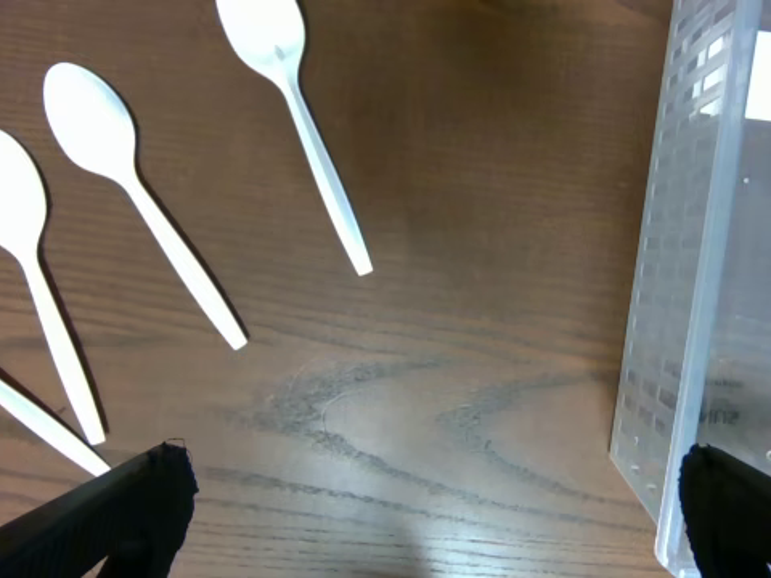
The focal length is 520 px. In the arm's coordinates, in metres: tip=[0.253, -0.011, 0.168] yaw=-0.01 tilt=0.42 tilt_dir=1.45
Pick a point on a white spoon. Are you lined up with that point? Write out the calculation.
White spoon: at (0, 174)
Going straight down, the gripper lands at: (412, 339)
Offset right in the image ≈ -0.210 m
Offset up in the image ≈ 0.082 m
Image right, in the arm's axes = (cos(yaw), sin(yaw)) = (cos(-0.01), sin(-0.01)) = (1.000, -0.010)
Image up, in the arm's axes = (-sin(yaw), cos(yaw)) = (0.010, 1.000)
Move = offset right × image right + offset up × image up = -0.210 × (1.000, -0.010) + 0.082 × (0.010, 1.000) = (-0.209, 0.084) m
Goal = tip + move = (0.253, -0.011) + (-0.209, 0.084) = (0.044, 0.073) m
Distance to move = √((-0.209)² + 0.084²) = 0.225 m
Lined up (within 0.02 m)? 0.225 ≥ 0.02, so no
